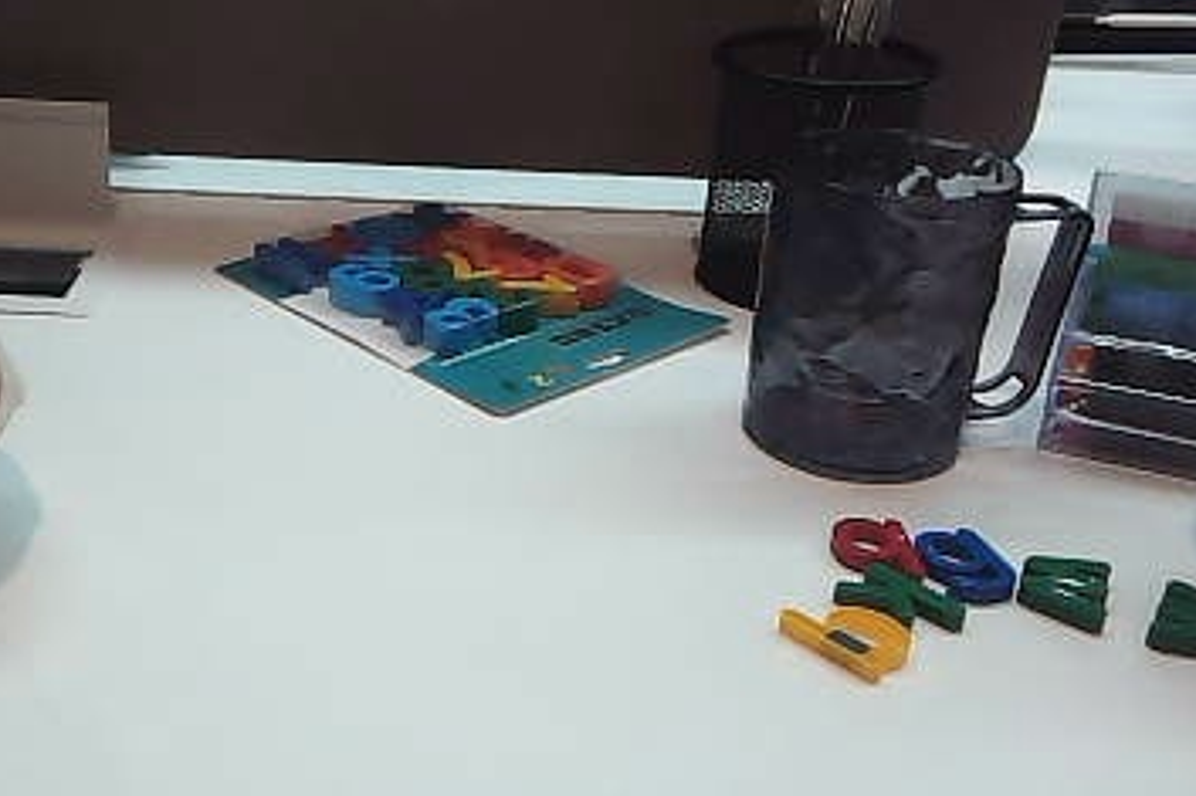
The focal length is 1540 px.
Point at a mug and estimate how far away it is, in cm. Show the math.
Location: (892, 225)
Edge pixels: (846, 479), (957, 145)
Size in the image = √((957 − 846)² + (479 − 145)²) = 352 px
Real size ≈ 11.5 cm
Depth = focal length × real size ÷ size in the image = 1540 × 11.5 ÷ 352 = 50.3 cm
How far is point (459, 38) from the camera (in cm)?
69.8
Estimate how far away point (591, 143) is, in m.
0.721
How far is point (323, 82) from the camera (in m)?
0.709
